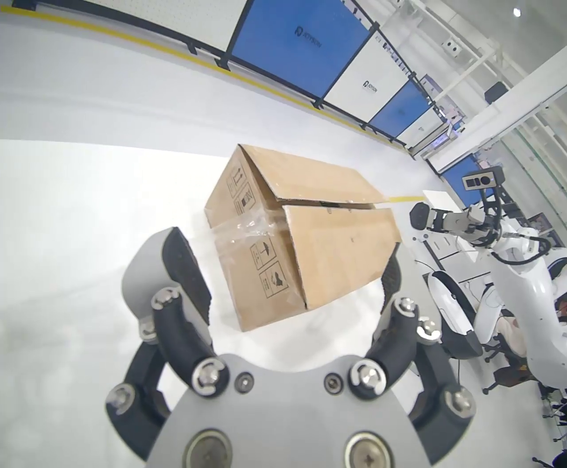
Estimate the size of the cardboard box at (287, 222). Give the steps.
Physical size ≈ 34.1 cm
Edge pixels: (216, 246), (380, 193)
Size in pixels = √((380 − 216)² + (246 − 193)²) = 172 px
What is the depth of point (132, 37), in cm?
146.5
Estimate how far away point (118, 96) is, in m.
1.17
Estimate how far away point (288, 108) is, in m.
2.44
